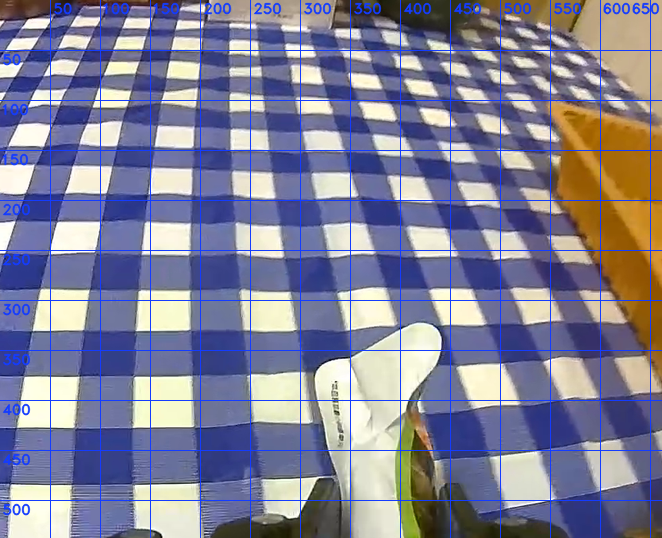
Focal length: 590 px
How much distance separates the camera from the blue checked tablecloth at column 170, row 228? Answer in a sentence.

It's roughly 34.7 centimetres from the lens.

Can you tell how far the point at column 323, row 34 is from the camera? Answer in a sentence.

It's 59.3 centimetres away.

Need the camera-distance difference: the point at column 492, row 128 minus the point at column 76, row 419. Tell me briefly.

By about 27.2 centimetres.

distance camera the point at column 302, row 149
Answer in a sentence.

It's roughly 43.3 centimetres from the lens.

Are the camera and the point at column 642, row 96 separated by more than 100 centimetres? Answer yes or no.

No.

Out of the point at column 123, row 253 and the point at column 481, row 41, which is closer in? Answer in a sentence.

The point at column 123, row 253 is in front.

